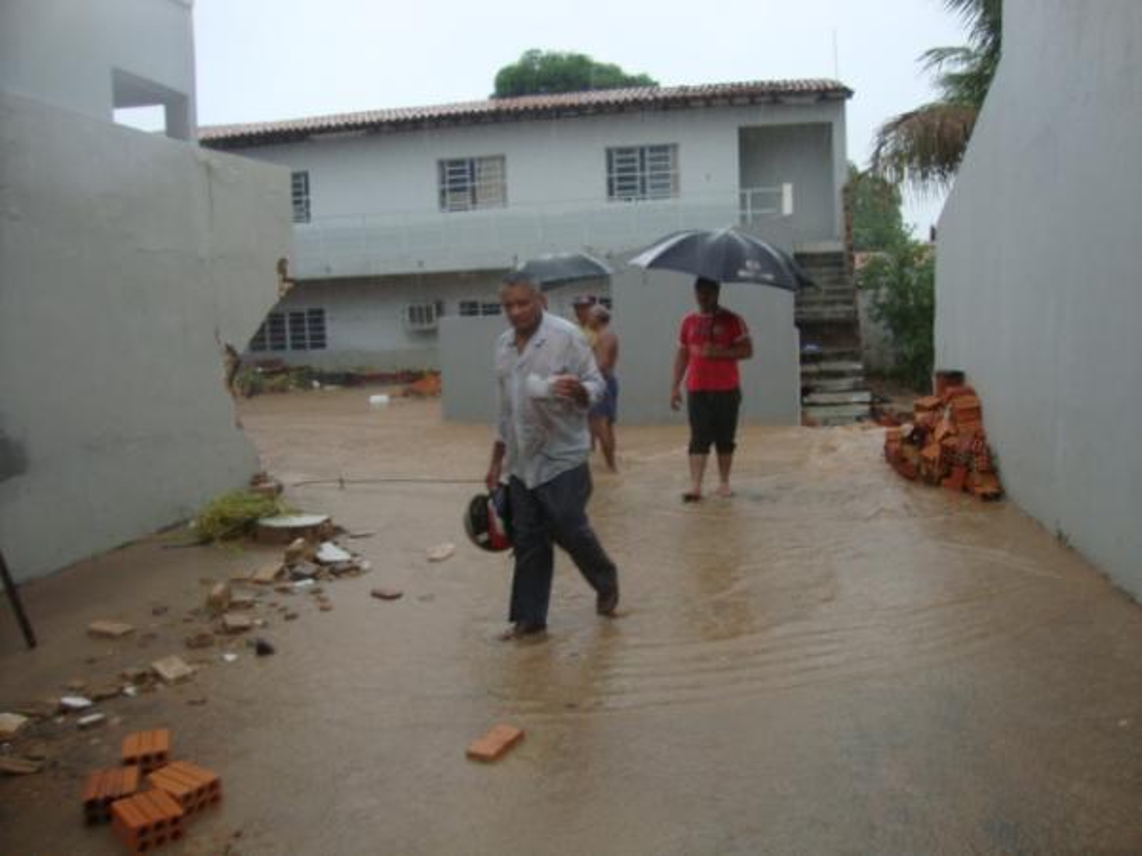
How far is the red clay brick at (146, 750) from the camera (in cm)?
383.0
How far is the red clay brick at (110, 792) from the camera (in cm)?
353.4
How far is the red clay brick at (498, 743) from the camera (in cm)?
385.0
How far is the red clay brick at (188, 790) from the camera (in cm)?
355.3
